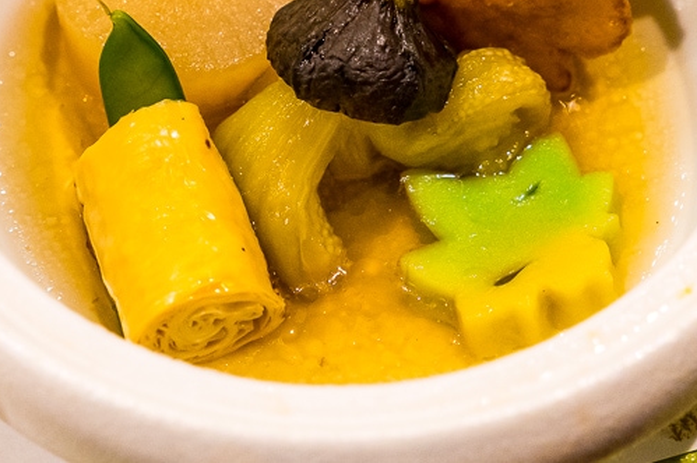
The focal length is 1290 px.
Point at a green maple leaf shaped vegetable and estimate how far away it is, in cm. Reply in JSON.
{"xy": [502, 219], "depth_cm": 21.4}
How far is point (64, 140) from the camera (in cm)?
23.1
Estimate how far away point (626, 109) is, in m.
0.238
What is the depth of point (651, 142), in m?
0.232
